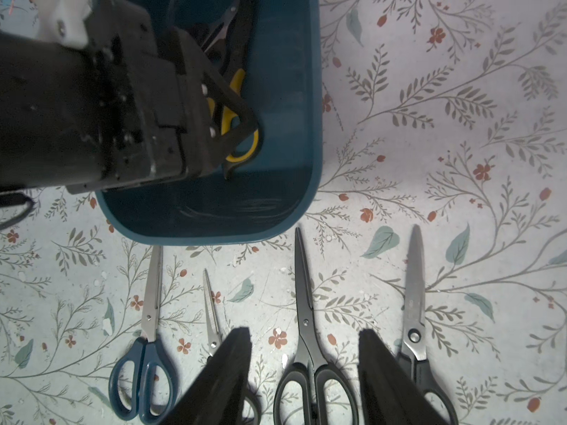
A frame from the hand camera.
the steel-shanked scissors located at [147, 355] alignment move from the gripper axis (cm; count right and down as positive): [-14.7, 12.7]
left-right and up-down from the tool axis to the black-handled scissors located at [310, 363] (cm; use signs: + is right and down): [0.7, 11.7]
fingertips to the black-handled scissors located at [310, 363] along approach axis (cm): 6.7
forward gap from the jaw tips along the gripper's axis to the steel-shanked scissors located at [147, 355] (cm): 8.0
